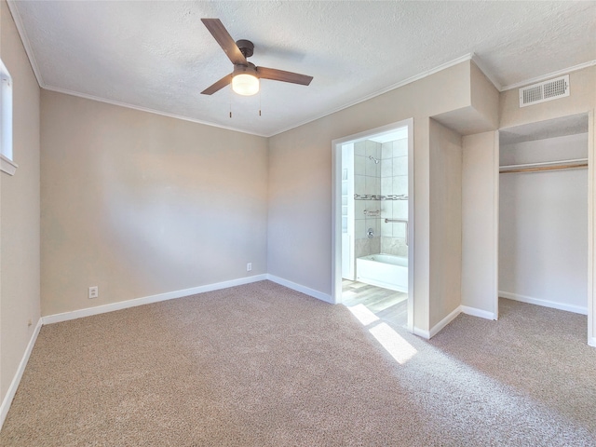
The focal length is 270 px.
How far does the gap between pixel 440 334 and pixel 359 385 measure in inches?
48.7

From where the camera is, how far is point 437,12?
5.84 ft

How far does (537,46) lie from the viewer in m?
2.14

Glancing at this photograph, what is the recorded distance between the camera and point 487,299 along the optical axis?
3.05m

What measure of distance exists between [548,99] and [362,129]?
68.7 inches

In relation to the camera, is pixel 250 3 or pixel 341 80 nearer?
pixel 250 3

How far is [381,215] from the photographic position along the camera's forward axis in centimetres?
536

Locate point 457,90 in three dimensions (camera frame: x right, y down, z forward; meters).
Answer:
(1.40, -1.16, 2.37)

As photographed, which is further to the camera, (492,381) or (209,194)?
(209,194)

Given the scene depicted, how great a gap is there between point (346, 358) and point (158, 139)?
11.3 ft

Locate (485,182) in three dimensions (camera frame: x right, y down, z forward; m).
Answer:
(2.09, -0.45, 3.02)

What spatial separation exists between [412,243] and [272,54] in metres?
2.15

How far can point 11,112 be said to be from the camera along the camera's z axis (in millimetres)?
1876

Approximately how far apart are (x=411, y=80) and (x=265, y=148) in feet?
8.56

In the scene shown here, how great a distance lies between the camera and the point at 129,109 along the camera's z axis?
11.0 feet

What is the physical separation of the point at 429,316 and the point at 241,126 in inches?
140

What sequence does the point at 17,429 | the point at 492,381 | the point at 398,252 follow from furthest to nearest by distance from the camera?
the point at 398,252, the point at 492,381, the point at 17,429

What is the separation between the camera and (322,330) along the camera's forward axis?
279 cm

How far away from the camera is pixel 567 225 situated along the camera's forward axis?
323 cm

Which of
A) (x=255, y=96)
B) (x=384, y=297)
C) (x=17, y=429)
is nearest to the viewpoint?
(x=17, y=429)

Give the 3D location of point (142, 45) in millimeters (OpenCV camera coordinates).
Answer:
(-1227, -1403, 2129)

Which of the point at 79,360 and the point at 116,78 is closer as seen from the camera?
the point at 79,360

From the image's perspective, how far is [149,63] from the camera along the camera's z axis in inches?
94.6
